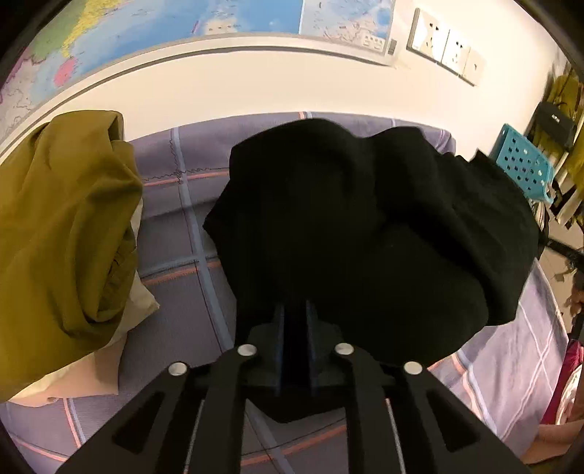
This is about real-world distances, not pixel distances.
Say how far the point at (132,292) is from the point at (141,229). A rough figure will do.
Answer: About 9 cm.
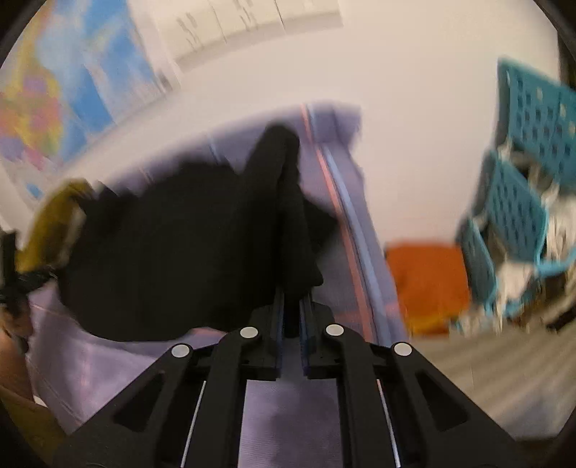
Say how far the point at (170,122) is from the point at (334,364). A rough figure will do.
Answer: About 42 cm.
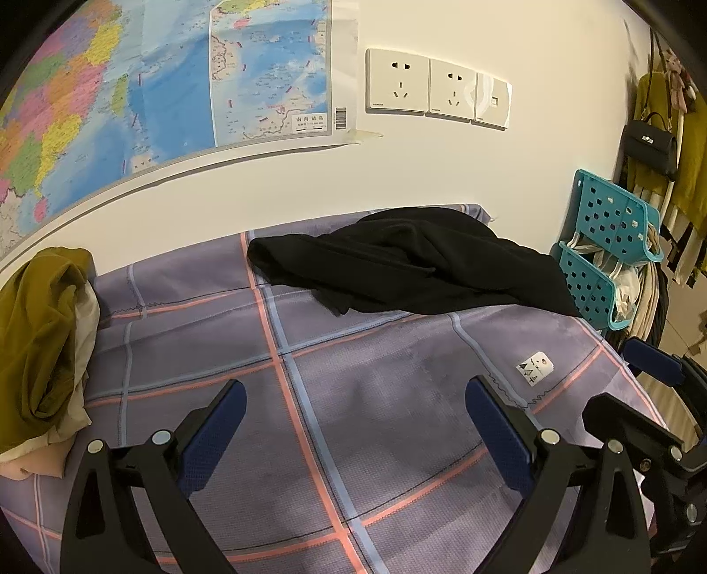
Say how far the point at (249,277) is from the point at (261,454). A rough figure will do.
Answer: About 22 cm.
